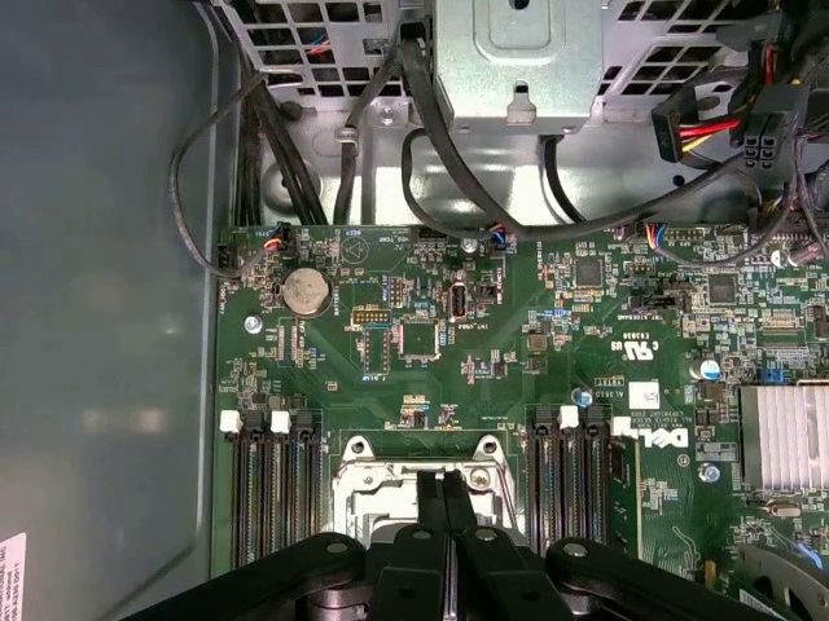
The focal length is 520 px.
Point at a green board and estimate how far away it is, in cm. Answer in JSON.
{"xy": [412, 368], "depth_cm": 22.5}
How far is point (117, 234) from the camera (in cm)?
16.0
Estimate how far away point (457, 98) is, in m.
0.150
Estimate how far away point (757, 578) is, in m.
0.184
